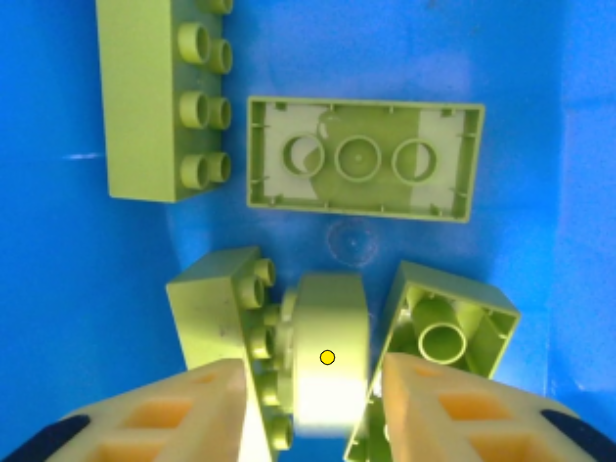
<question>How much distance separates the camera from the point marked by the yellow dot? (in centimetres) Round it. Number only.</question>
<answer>9</answer>
